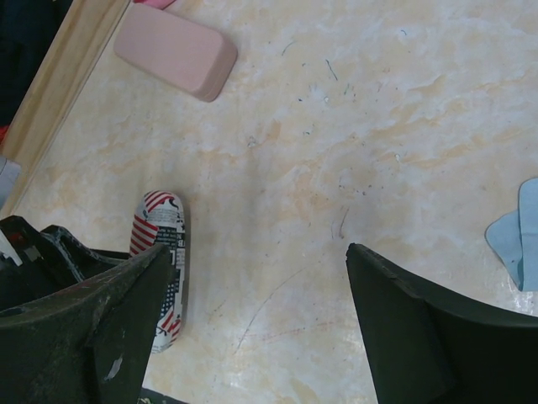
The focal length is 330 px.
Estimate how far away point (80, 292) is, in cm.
8.8
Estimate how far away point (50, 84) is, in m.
0.431
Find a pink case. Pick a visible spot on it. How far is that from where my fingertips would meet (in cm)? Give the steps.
Where the fingertips would meet: at (260, 249), depth ≈ 14.9 cm
Pink case: at (183, 52), depth ≈ 34.6 cm
Forward = object depth - fingertip depth = 34.6 - 14.9 = 19.7 cm
Right of the fingertips ≈ -8.6 cm
Down from the fingertips ≈ -18.1 cm
Total distance = sqrt(forward^2 + right^2 + down^2) = sqrt(19.7^2 + (-8.6)^2 + (-18.1)^2) = 28.1 cm
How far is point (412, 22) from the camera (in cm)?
27.6
